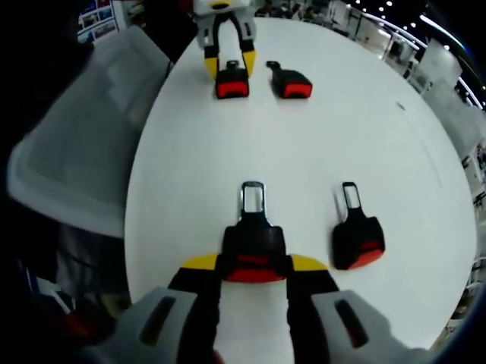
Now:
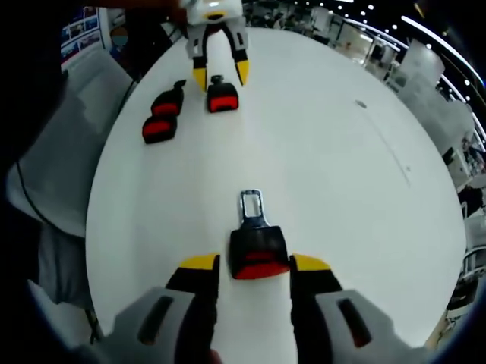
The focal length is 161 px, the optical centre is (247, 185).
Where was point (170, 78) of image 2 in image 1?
hidden
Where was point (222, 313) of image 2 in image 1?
hidden
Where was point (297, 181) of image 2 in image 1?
[371, 175]
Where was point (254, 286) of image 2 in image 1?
[345, 276]
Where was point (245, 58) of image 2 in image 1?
moved
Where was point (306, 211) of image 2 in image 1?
[380, 203]
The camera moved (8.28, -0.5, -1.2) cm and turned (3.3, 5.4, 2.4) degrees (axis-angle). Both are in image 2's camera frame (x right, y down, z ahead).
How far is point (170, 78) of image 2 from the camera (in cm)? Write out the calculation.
In image 1: hidden, so can't triangulate
Estimated depth ≈ 31.8 cm
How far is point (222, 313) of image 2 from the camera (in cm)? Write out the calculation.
In image 1: hidden, so can't triangulate
Estimated depth ≈ 11.7 cm
